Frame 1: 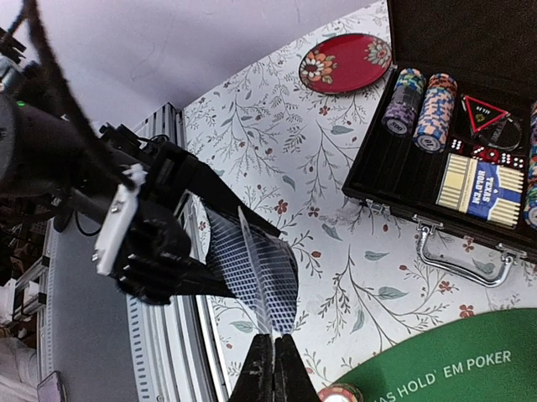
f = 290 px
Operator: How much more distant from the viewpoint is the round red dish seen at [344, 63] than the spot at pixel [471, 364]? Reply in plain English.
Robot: Depth-wise, the round red dish seen at [344, 63] exceeds the spot at pixel [471, 364] by 9.4 in.
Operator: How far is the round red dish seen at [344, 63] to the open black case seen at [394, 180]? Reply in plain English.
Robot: The vector from the round red dish seen at [344, 63] to the open black case seen at [394, 180] has a length of 9.6 in.
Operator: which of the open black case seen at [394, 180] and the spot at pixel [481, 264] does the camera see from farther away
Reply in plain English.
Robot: Ranking the open black case seen at [394, 180] and the spot at pixel [481, 264] by depth, the farther comes out as the open black case seen at [394, 180].
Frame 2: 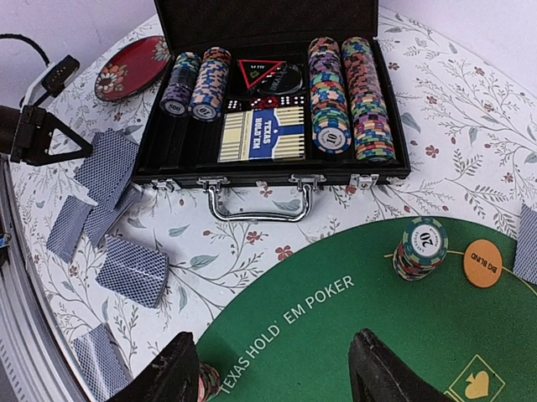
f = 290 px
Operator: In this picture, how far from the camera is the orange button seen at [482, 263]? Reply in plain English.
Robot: In this image, the depth of the orange button seen at [482, 263] is roughly 8.8 in.
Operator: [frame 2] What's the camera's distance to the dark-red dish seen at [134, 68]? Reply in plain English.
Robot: The dark-red dish seen at [134, 68] is at a depth of 16.6 in.
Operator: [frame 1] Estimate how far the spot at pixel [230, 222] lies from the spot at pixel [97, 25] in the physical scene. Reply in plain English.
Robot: Measured in 3D, the distance from the spot at pixel [97, 25] to the spot at pixel [230, 222] is 22.0 in.
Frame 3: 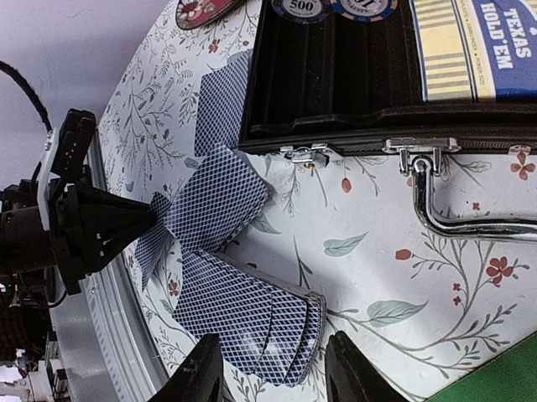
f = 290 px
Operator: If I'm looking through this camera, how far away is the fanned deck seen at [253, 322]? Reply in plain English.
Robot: Measured from the camera, the fanned deck seen at [253, 322] is 6.0 in away.
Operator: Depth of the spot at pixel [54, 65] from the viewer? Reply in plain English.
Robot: The spot at pixel [54, 65] is at a depth of 15.1 in.
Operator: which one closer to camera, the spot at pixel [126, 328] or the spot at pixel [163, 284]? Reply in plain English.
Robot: Comparing how far the spot at pixel [126, 328] and the spot at pixel [163, 284] are from the camera, the nearer is the spot at pixel [163, 284].
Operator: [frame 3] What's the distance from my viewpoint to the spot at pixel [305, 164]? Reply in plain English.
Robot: Seen from the camera, the spot at pixel [305, 164] lies at a depth of 6.7 in.
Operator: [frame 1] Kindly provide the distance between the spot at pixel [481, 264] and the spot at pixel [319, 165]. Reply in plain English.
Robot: Measured point to point, the spot at pixel [481, 264] and the spot at pixel [319, 165] are 9.2 in apart.
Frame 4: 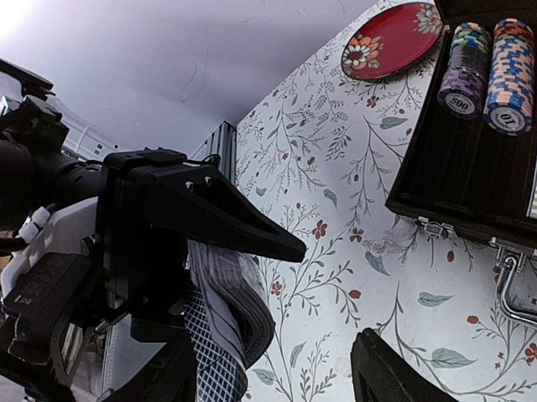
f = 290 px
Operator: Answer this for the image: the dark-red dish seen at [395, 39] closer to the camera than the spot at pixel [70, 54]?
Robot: yes
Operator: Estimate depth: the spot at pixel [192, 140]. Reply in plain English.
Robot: The depth of the spot at pixel [192, 140] is 27.5 in.
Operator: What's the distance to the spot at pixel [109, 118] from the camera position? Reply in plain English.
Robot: Seen from the camera, the spot at pixel [109, 118] lies at a depth of 24.4 in.
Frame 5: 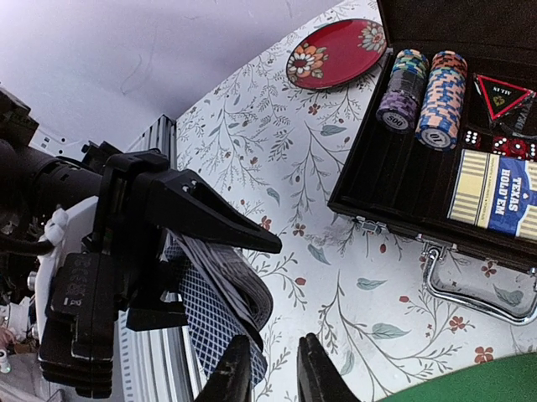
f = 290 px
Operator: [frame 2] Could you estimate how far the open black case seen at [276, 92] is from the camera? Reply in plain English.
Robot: The open black case seen at [276, 92] sits 13.0 in from the camera.
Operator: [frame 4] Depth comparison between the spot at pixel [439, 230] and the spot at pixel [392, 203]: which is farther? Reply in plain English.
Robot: For the spot at pixel [439, 230] versus the spot at pixel [392, 203], the deeper object is the spot at pixel [392, 203].
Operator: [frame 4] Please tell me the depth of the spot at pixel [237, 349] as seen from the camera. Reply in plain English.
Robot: The spot at pixel [237, 349] appears at a camera distance of 3.5 in.
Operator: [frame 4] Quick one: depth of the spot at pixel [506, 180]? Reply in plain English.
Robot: The spot at pixel [506, 180] appears at a camera distance of 6.1 in.
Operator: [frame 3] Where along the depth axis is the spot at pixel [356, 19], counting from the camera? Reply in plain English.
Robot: The spot at pixel [356, 19] is at a depth of 5.8 in.
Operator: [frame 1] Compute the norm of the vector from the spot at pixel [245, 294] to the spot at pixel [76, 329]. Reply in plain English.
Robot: In the real scene, the spot at pixel [245, 294] and the spot at pixel [76, 329] are separated by 20.7 in, point to point.
